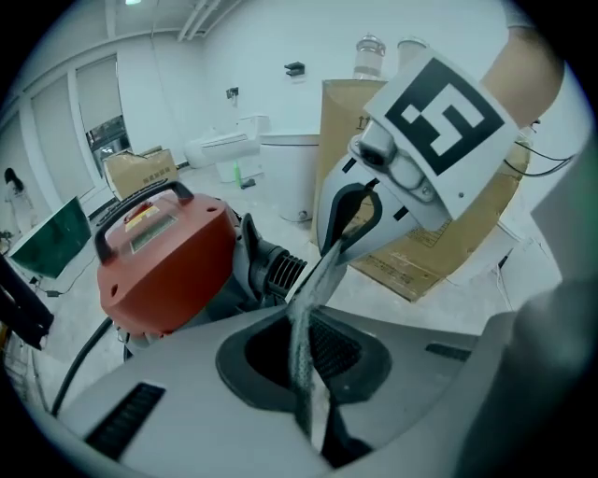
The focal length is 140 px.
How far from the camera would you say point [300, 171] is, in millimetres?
596
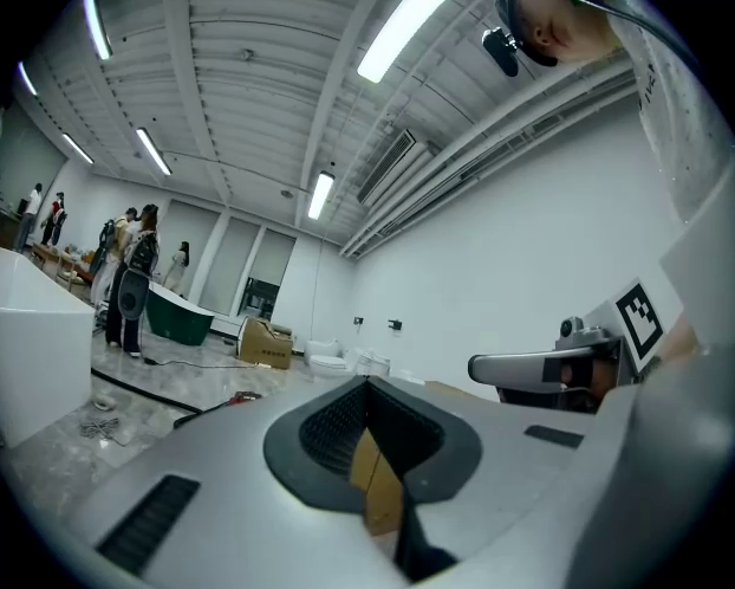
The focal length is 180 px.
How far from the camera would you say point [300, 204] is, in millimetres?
2842
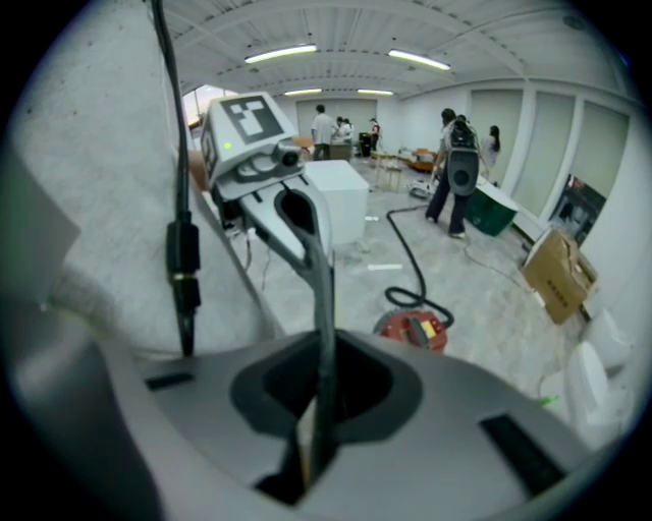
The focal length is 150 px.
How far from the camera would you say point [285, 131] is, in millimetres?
137
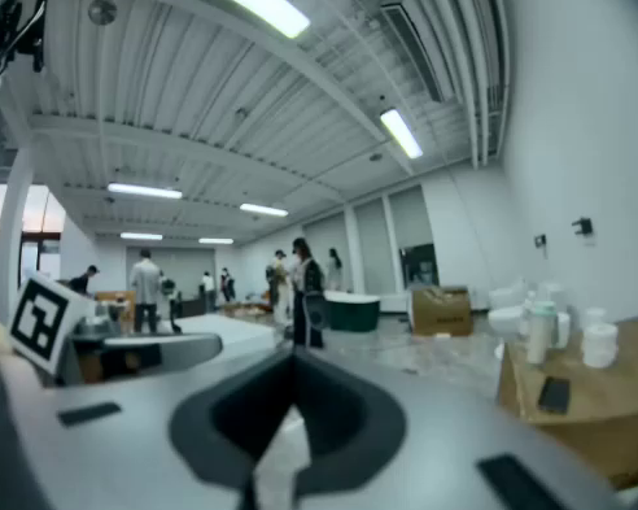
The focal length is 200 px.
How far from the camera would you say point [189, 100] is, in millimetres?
1484
